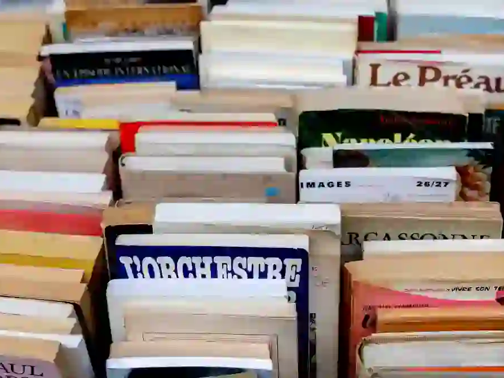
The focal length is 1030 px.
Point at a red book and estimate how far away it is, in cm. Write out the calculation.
Location: (211, 125)
Opposite edges: (120, 133), (275, 122)
Apparent span = √((275 - 120)² + (133 - 122)²) = 155 px
Actual span ≈ 11.1 cm
Depth = focal length · actual span / apparent span = 1030 · 11.1 / 155 = 73.8 cm
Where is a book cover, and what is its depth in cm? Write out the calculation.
Location: (378, 127)
Opposite edges: (298, 128), (480, 125)
Apparent span = √((480 - 298)² + (128 - 125)²) = 182 px
Actual span ≈ 13.1 cm
Depth = focal length · actual span / apparent span = 1030 · 13.1 / 182 = 74.1 cm
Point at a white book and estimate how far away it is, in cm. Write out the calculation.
Location: (246, 216)
Opposite edges: (155, 216), (339, 216)
Apparent span = 339 - 155 = 184 px
Actual span ≈ 11.7 cm
Depth = focal length · actual span / apparent span = 1030 · 11.7 / 184 = 65.5 cm
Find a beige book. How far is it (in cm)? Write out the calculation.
Location: (207, 184)
Opposite edges: (122, 183), (294, 187)
Apparent span = √((294 - 122)² + (187 - 183)²) = 172 px
Actual span ≈ 11.7 cm
Depth = focal length · actual span / apparent span = 1030 · 11.7 / 172 = 70.1 cm
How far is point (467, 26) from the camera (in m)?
0.796
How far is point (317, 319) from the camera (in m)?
0.672
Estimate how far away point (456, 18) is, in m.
0.795
